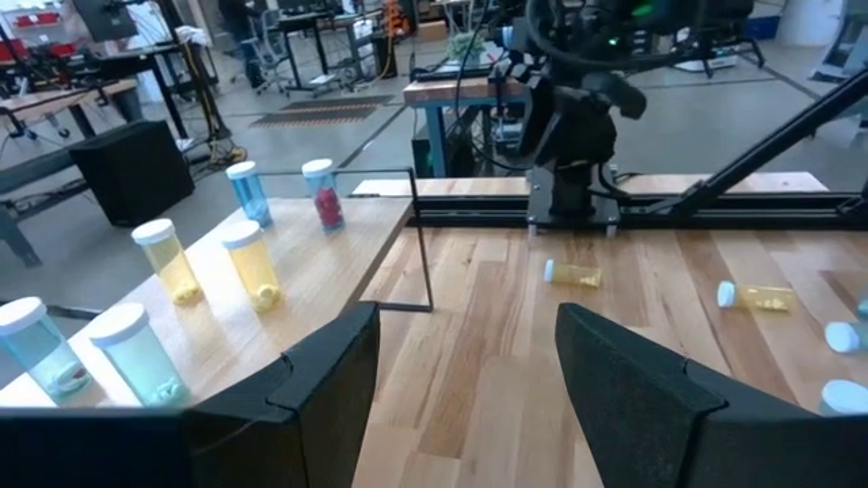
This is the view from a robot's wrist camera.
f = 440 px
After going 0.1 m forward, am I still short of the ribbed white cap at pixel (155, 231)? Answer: yes
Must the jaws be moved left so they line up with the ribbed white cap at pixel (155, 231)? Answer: yes
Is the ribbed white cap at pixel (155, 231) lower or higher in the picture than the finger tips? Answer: higher
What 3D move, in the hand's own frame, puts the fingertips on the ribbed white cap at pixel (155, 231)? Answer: 0.212 m left, then 0.040 m down, then 0.199 m forward
